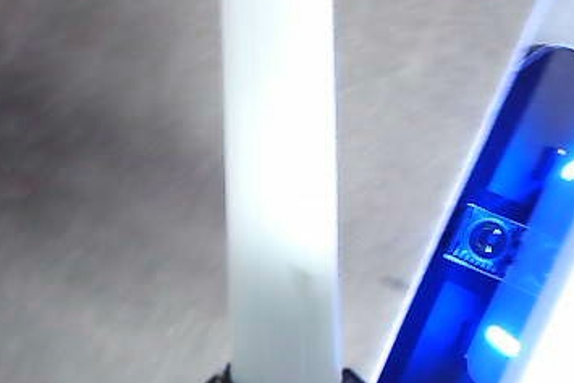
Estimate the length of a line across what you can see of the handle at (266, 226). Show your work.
Actual size ≈ 1.7 cm
Endpoints: (226, 227), (336, 225)
Size in pixels = √((336 − 226)² + (227 − 225)²) = 110 px
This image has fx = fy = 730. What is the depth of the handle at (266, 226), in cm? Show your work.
Depth = focal length × actual size / size in pixels = 730 × 1.7 / 110 = 11.3 cm
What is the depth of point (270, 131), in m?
0.11
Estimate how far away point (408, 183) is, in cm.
27.2
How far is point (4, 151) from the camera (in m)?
0.27
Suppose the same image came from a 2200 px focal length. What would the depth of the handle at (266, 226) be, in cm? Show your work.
Depth = focal length × actual size / size in pixels = 2200 × 1.7 / 110 = 34.0 cm
